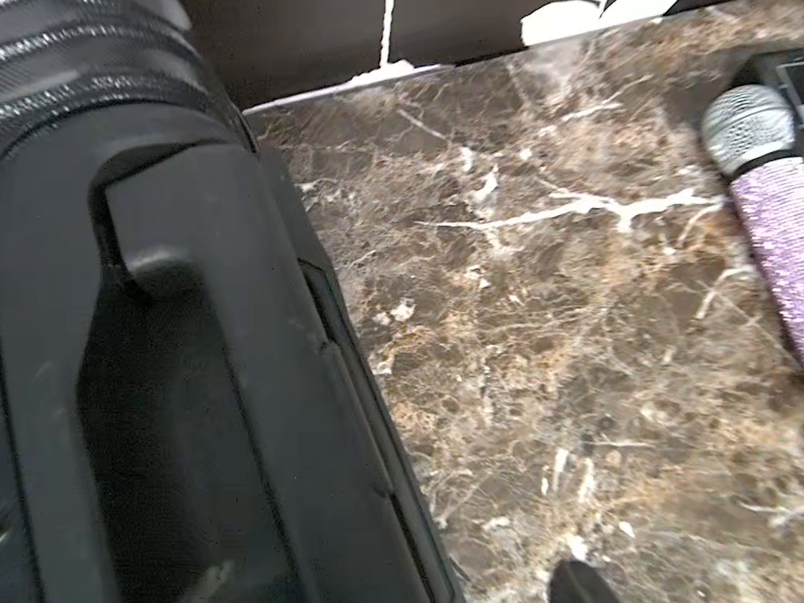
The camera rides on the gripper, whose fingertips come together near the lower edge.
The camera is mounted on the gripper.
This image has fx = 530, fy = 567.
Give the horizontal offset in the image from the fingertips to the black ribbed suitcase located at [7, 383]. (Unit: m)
0.083 left
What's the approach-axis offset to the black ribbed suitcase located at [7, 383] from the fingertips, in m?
0.032
